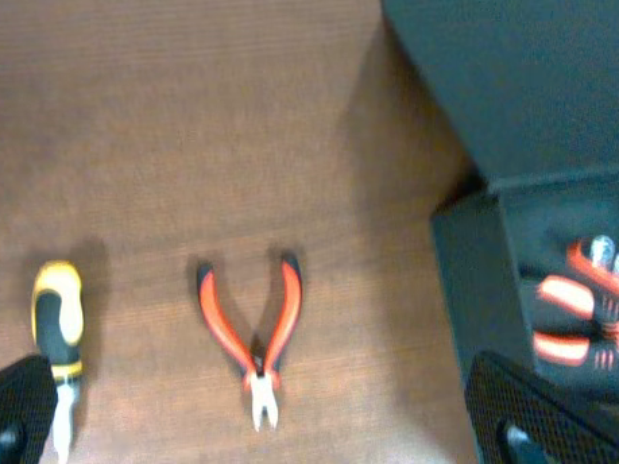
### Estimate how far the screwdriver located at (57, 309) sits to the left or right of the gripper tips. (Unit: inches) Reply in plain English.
Measured sideways from the fingers, the position of the screwdriver located at (57, 309) is 4.8 inches to the left.

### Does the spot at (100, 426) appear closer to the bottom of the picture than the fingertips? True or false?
True.

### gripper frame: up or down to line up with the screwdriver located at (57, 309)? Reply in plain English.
For pointing at the screwdriver located at (57, 309), the required vertical shift in the end effector's frame is down.

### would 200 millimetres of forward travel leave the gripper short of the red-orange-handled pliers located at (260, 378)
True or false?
False

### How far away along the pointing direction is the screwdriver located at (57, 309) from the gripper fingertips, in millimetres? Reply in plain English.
The forward offset of the screwdriver located at (57, 309) from the gripper's fingertips along the gripper's axis is 139 millimetres.

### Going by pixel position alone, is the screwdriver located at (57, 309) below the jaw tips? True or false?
False.

